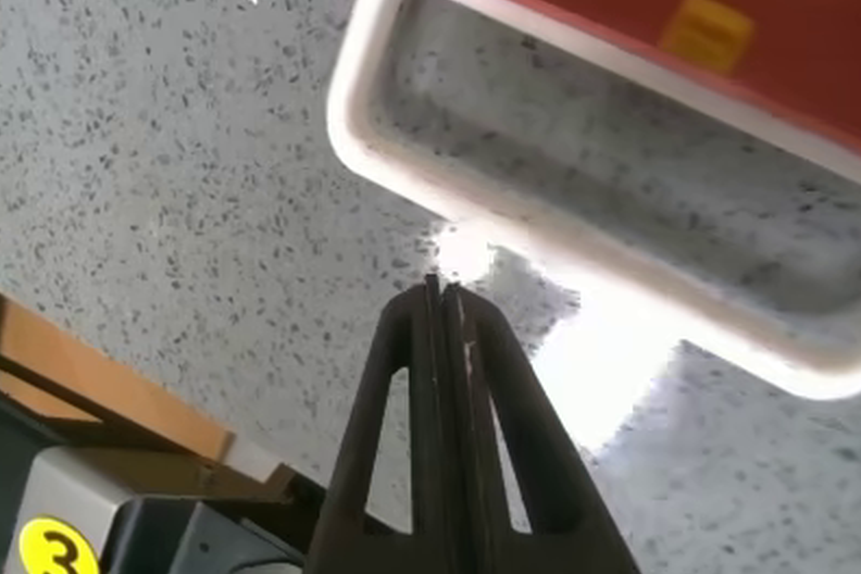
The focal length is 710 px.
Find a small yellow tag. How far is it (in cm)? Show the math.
Location: (709, 29)
Opposite edges: (675, 18), (745, 53)
Apparent size = sqrt((745 - 675)^2 + (53 - 18)^2) = 78 px
Real size ≈ 1.6 cm
Distance = focal length * real size / apparent size = 710 * 1.6 / 78 = 14.6 cm
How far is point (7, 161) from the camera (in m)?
0.266
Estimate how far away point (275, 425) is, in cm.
26.6
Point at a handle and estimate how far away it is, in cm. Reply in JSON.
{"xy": [816, 370], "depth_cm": 16.3}
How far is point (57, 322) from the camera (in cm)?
28.6
